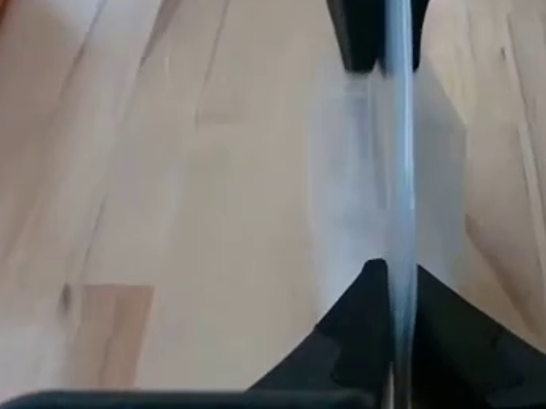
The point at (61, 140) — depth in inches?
13 inches
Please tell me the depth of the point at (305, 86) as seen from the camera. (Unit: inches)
12 inches
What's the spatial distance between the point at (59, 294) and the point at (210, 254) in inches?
3 inches
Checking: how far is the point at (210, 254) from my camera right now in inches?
10 inches
